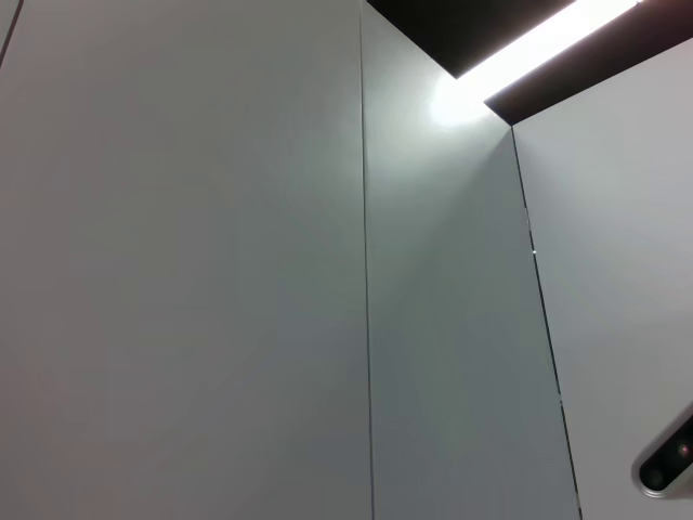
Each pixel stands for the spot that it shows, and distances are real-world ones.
What's the as-the-crow-flies distance from the spot at (667, 222) to the spot at (53, 486)?
Answer:
848 mm
Between the spot at (296, 243) and the spot at (488, 323), which is further from where the shot was taken?
Answer:
the spot at (488, 323)
Now find how far the spot at (296, 243) is from the spot at (520, 139).
Answer:
738 mm
